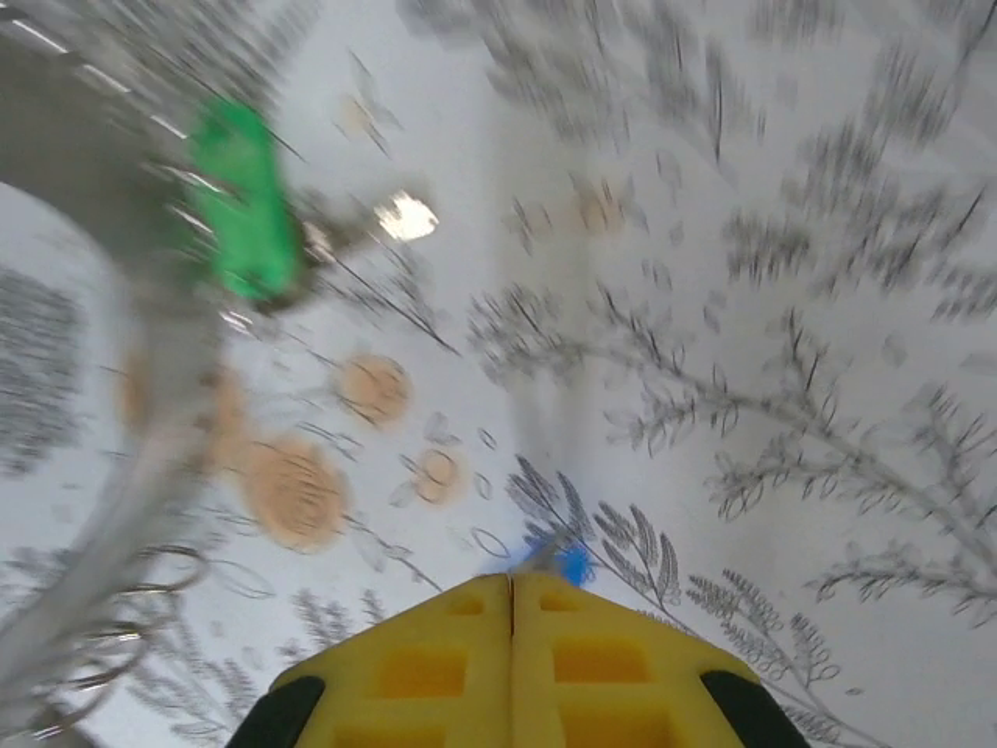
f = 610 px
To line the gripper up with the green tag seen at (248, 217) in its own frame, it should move 6.5 centimeters to the left and 4.3 centimeters up.
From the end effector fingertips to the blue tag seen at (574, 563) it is 5.7 centimeters.
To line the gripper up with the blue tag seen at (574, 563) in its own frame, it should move 1.6 centimeters to the right and 3.2 centimeters down.
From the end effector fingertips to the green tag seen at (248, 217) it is 11.6 centimeters.
